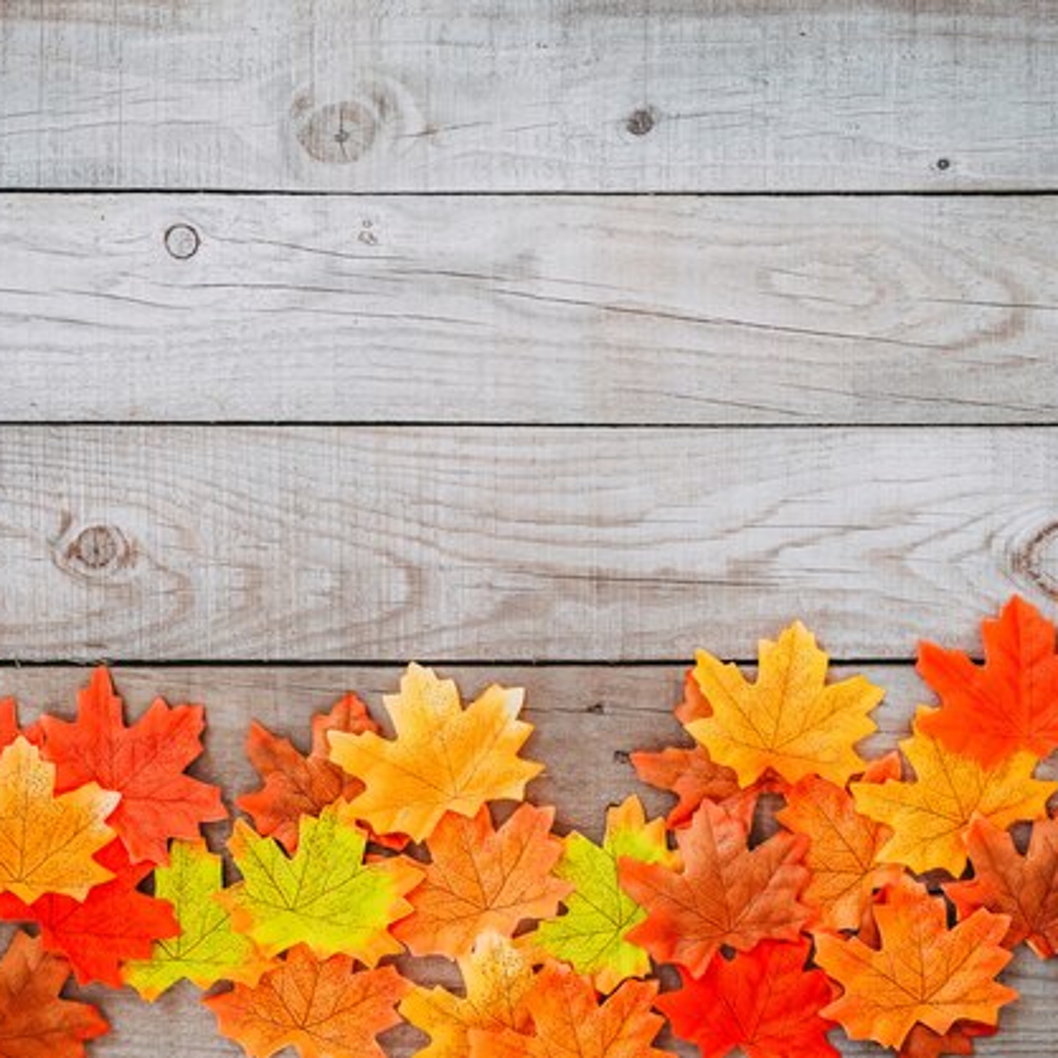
In this picture, how far from the camera is point (488, 189)?
(1) 146.4 centimeters
(2) 86.5 centimeters
2
Tell me the distance between the camera and the brown maple leaf at (719, 891).
(1) 41.8 centimeters
(2) 86.0 centimeters
(3) 59.9 centimeters
(4) 29.1 centimeters
2
What distance is there between the brown maple leaf at (719, 891) and the green maple leaf at (318, 891)?
(1) 5.0 centimeters
(2) 15.4 centimeters
(3) 8.8 centimeters
(4) 2.8 centimeters
2
how far away is the green maple leaf at (318, 891) from the camera in this shot
(1) 85.9 centimeters
(2) 43.6 centimeters
1
What is the depth value of the red maple leaf at (135, 767)?
(1) 29.9 centimeters
(2) 50.8 centimeters
(3) 86.2 centimeters
(4) 17.6 centimeters
3
